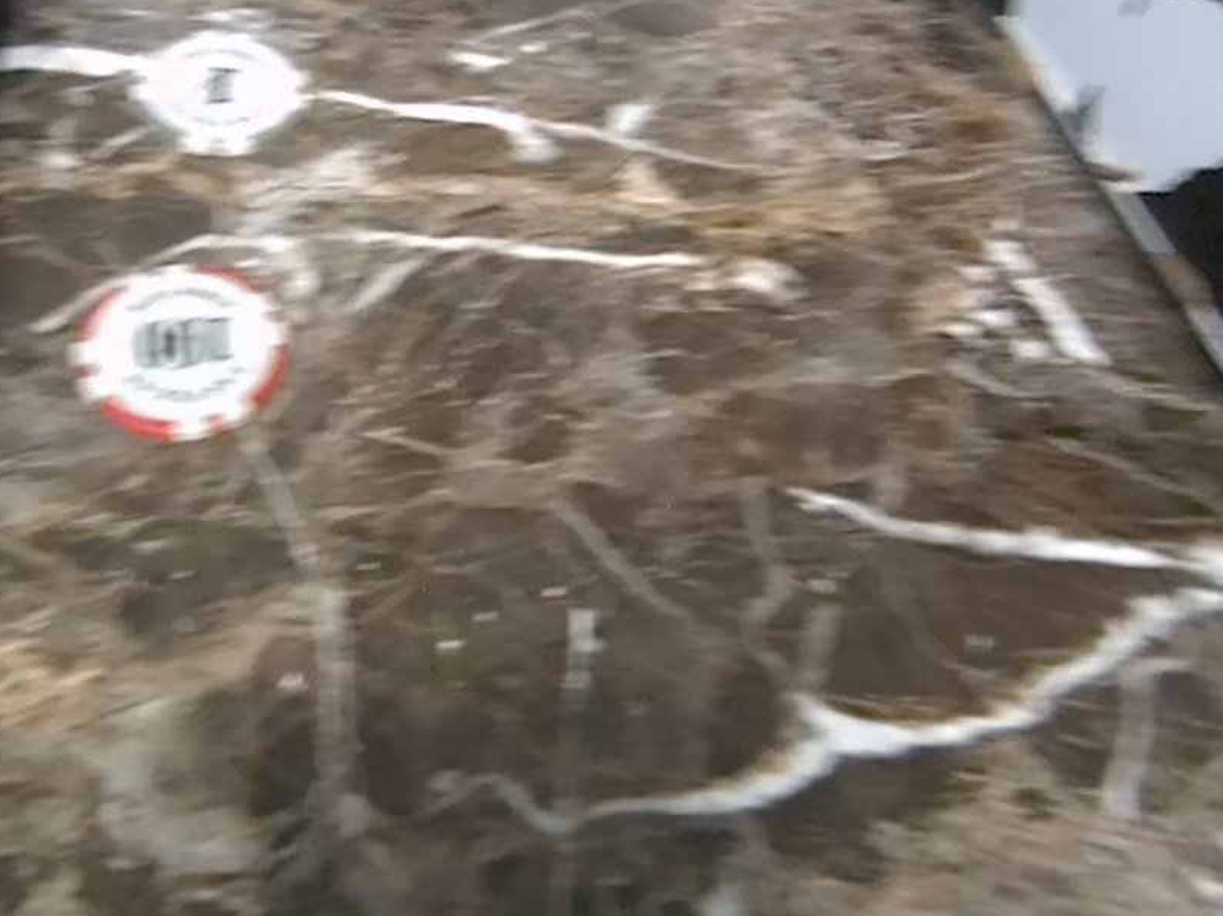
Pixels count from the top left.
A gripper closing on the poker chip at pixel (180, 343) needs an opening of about 40 millimetres.
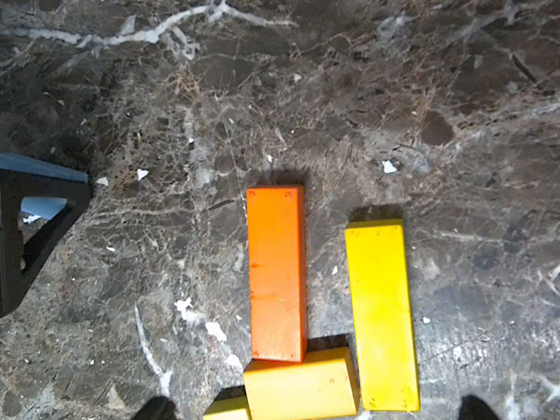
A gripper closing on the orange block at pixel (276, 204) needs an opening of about 31 millimetres.
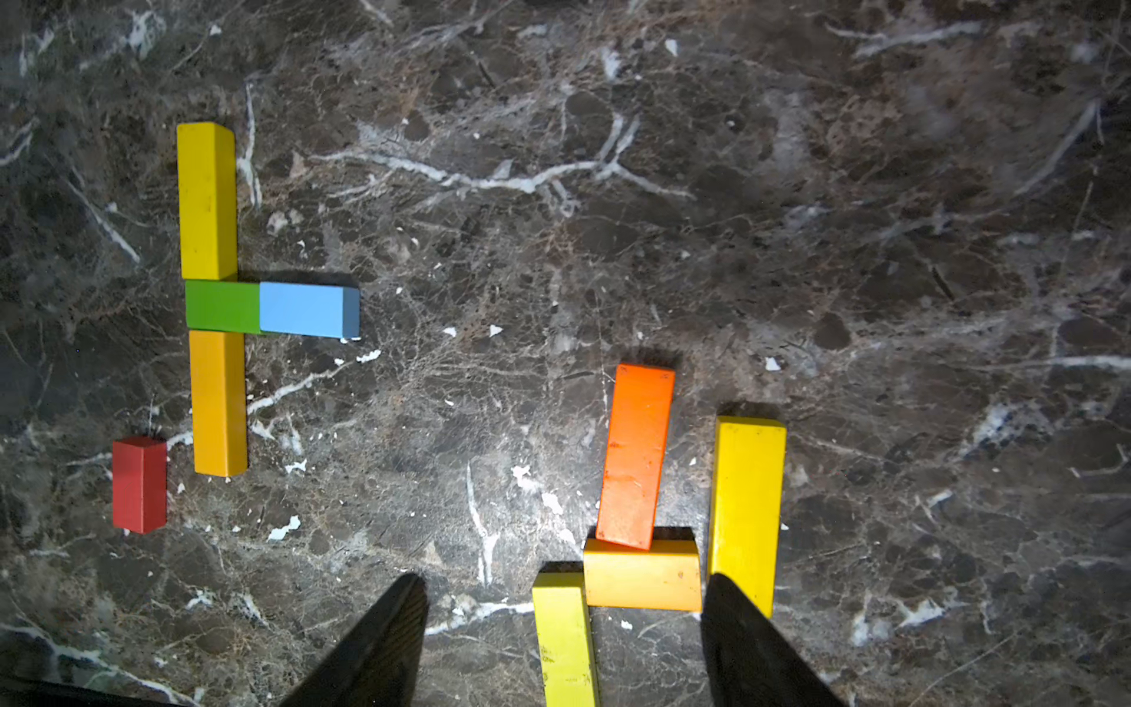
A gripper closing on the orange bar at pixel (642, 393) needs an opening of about 29 millimetres.
